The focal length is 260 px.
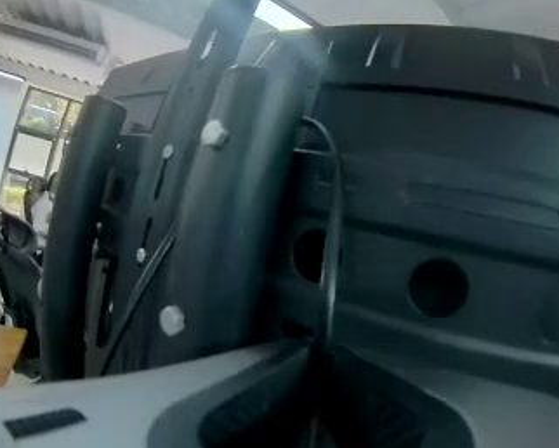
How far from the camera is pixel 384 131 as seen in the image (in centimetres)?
22.4

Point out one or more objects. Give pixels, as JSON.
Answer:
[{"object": "cable", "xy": [332, 231]}]

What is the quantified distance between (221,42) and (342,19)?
1857 mm

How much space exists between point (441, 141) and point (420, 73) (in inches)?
3.43

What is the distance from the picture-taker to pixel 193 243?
0.128 metres

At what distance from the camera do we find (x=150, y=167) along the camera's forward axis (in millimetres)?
229

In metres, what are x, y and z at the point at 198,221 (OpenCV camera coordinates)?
(-0.040, -0.001, 0.128)

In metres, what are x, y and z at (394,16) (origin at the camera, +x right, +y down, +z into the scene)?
(0.707, -1.341, 1.284)

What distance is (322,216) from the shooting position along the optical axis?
14.6 centimetres

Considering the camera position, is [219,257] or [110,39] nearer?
[219,257]

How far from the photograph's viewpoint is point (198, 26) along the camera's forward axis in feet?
0.734

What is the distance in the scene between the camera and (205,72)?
0.690ft

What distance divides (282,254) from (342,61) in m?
0.245

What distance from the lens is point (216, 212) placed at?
0.126 m

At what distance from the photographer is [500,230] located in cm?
10.6

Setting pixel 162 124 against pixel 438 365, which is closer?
pixel 438 365

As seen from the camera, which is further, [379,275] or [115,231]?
[115,231]

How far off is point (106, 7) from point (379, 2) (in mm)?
2115
